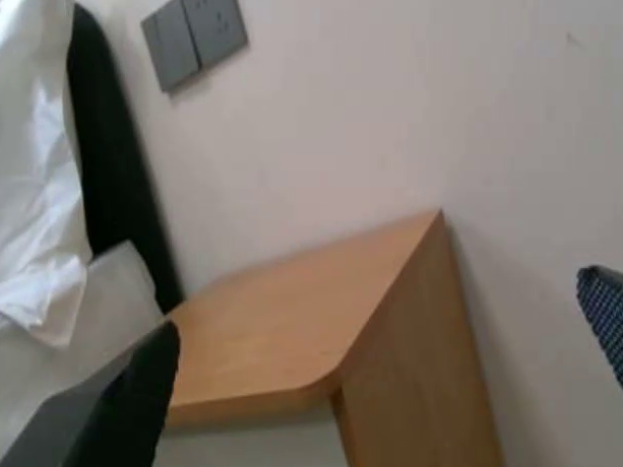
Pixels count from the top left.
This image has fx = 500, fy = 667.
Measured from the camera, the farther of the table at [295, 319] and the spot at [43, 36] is the spot at [43, 36].
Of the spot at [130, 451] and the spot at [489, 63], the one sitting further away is the spot at [489, 63].
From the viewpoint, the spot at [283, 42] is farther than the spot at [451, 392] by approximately 13.6 cm.
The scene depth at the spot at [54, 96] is 76.8 cm.
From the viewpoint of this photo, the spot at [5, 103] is 73.6 cm away.
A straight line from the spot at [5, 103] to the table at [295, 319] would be 53.2 cm long.
